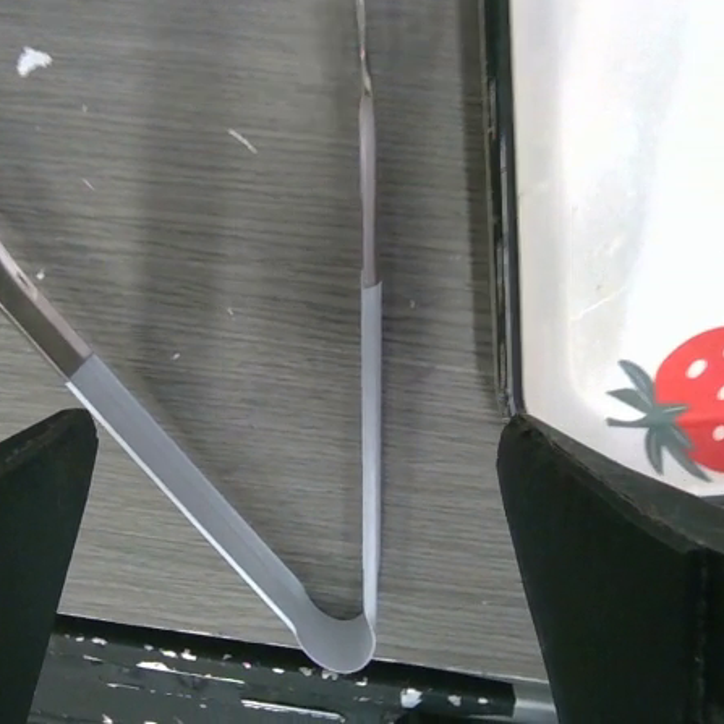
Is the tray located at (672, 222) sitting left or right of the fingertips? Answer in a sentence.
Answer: Aligning the TCP with the tray located at (672, 222) requires a shift to the right.
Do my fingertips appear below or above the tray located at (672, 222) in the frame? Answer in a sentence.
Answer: In the frame, the fingertips are below the tray located at (672, 222).
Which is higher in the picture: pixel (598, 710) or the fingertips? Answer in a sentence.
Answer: In the picture, the fingertips appear higher than pixel (598, 710).
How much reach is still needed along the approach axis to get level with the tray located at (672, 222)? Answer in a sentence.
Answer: Along the tool axis, the tray located at (672, 222) sits beyond the tool tip by 7.3 cm.
